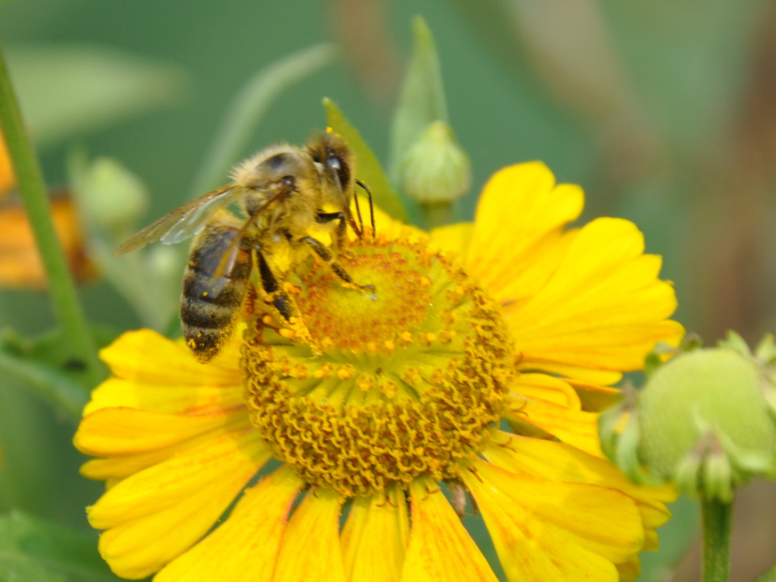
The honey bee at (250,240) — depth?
Approximately 113 mm
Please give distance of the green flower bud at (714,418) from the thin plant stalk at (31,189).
Approximately 43 mm
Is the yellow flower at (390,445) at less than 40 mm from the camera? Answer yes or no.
No
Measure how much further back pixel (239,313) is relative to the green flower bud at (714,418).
Approximately 21 mm
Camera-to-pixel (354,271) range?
Approximately 109 mm
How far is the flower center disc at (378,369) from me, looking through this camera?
Approximately 108 mm
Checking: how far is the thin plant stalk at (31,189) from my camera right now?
Approximately 104 mm
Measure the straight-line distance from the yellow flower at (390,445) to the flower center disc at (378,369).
Approximately 5 mm
